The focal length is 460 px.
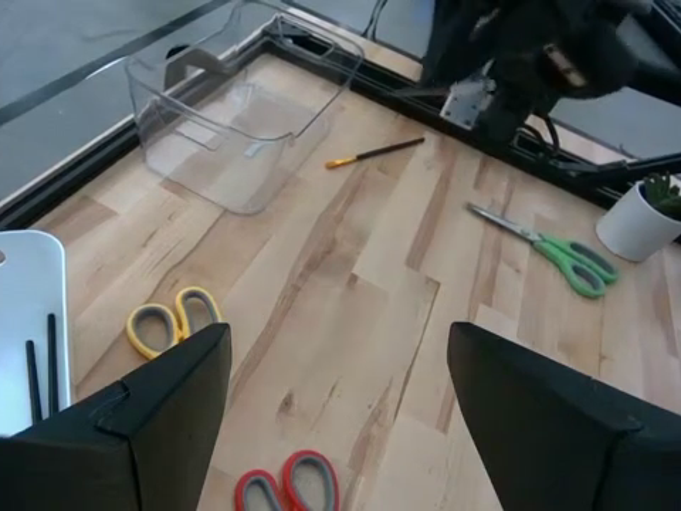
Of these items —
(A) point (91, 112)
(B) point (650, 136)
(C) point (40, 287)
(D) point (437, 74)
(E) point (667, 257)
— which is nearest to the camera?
(D) point (437, 74)

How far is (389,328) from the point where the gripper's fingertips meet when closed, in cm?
33.2

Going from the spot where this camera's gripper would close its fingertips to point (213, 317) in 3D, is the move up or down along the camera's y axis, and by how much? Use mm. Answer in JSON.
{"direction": "down", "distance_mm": 32}

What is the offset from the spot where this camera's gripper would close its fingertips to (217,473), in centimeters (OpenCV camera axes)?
(-8.7, 13.2, 20.2)

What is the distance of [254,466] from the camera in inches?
12.68

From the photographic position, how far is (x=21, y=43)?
6.288ft

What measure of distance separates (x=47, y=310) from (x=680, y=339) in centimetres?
64.5

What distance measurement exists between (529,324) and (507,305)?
0.093 ft

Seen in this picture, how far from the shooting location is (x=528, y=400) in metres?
0.079

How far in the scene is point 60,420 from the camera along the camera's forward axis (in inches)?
2.29

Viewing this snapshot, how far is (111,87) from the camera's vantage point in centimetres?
189.7

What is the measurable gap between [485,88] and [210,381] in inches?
26.94

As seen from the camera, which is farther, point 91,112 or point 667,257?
point 91,112

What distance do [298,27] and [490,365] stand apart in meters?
0.759

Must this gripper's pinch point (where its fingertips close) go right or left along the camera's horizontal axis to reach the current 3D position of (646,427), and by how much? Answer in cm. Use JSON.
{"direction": "right", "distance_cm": 3.9}

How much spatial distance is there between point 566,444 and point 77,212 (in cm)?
45.0

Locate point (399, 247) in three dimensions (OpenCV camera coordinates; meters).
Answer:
(0.063, -0.008, 0.508)

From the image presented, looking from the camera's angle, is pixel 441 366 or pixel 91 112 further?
pixel 91 112

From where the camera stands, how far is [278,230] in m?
0.473

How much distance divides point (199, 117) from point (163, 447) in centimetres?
38.3

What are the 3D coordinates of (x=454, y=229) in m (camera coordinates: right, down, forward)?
(0.133, -0.031, 0.553)

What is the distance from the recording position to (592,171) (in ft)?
2.153

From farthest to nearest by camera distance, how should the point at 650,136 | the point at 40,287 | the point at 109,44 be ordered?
1. the point at 109,44
2. the point at 650,136
3. the point at 40,287

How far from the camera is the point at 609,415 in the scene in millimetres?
67

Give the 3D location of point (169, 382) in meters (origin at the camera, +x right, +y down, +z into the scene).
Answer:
(-0.027, 0.020, 0.071)

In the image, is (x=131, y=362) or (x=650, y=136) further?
(x=650, y=136)

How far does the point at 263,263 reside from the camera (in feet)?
1.447
